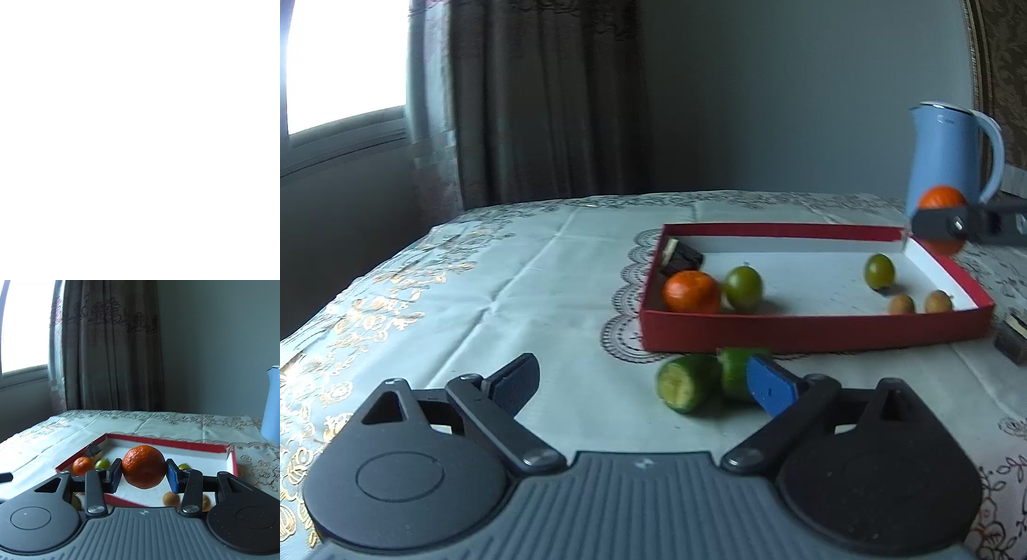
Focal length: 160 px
depth from camera for the point at (156,432)
Measure in cm. Answer: 50
What depth would a depth sensor at the camera report for the green fruit at (102,464)? Measure in cm. Answer: 29
What's the depth of the tablecloth at (167,422) in this frame? Measure in cm. Answer: 57
Find the distance between the red tray at (167,442) and the camera. Measure in cm. Answer: 36
What's the depth of the point at (278,434) in this frame? Measure in cm. Answer: 34
Estimate the distance from the camera to the point at (225,312). Measure in cm. Answer: 85
Estimate the real-world distance between the tablecloth at (167,422) and the green fruit at (102,464). Measure in cm. Answer: 33
